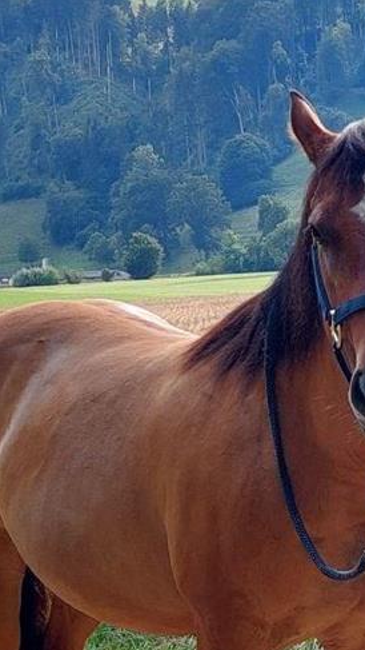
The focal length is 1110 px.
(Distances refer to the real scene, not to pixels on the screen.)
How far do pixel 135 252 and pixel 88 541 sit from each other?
2835 inches

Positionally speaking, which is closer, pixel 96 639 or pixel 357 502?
pixel 357 502

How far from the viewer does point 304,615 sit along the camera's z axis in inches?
124

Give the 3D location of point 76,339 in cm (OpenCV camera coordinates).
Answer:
(-44, 6, 462)

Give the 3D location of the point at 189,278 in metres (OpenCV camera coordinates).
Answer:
(0.37, -2.26, 54.97)

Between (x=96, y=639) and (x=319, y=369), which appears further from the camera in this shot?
(x=96, y=639)

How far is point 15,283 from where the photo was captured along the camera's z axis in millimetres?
58557

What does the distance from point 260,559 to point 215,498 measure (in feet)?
0.73

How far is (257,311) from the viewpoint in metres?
3.43

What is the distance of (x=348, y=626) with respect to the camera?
126 inches

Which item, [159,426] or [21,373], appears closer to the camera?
[159,426]

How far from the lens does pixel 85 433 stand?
391cm

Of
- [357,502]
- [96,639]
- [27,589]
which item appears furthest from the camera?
[96,639]

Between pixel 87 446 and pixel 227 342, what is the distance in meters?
0.70

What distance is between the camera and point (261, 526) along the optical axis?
10.1 feet

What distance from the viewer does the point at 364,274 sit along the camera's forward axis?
270cm

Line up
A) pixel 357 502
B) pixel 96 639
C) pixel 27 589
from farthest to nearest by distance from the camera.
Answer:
pixel 96 639 > pixel 27 589 > pixel 357 502

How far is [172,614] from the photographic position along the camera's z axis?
3607 mm

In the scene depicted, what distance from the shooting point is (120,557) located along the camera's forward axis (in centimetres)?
364

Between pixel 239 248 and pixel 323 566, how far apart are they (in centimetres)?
7704

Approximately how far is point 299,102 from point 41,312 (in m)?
2.02

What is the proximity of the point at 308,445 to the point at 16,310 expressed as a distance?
2.42 metres

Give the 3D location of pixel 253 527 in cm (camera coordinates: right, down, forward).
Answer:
(20, 57, 309)
